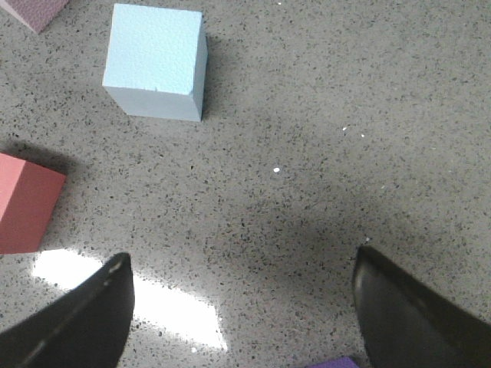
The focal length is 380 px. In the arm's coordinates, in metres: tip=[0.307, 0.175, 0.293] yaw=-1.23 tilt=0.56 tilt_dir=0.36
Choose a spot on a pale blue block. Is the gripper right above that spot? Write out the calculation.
Pale blue block: at (157, 53)
Where the gripper would land: (253, 263)
Gap right in the picture ≈ -0.060 m
Gap up in the picture ≈ 0.137 m
Picture right, in the arm's axes = (cos(yaw), sin(yaw)) = (cos(-1.23), sin(-1.23)) = (0.334, -0.942)
Picture up, in the arm's axes = (-sin(yaw), cos(yaw)) = (0.942, 0.334)
Move = gap right × picture right + gap up × picture up = -0.060 × (0.334, -0.942) + 0.137 × (0.942, 0.334) = (0.109, 0.102) m
Goal = tip + move = (0.307, 0.175) + (0.109, 0.102) = (0.416, 0.277) m
Distance to move = √(0.109² + 0.102²) = 0.149 m
Lined up (within 0.02 m)? 0.149 ≥ 0.02, so no
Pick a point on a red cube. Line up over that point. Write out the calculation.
Red cube: at (29, 185)
Where the gripper would land: (253, 263)
Gap right in the picture ≈ -0.147 m
Gap up in the picture ≈ 0.054 m
Picture right, in the arm's axes = (cos(yaw), sin(yaw)) = (cos(-1.23), sin(-1.23)) = (0.334, -0.942)
Picture up, in the arm's axes = (-sin(yaw), cos(yaw)) = (0.942, 0.334)
Move = gap right × picture right + gap up × picture up = -0.147 × (0.334, -0.942) + 0.054 × (0.942, 0.334) = (0.002, 0.157) m
Goal = tip + move = (0.307, 0.175) + (0.002, 0.157) = (0.309, 0.332) m
Distance to move = √(0.002² + 0.157²) = 0.157 m
Lined up to begin with (within 0.02 m)? 0.157 ≥ 0.02, so no
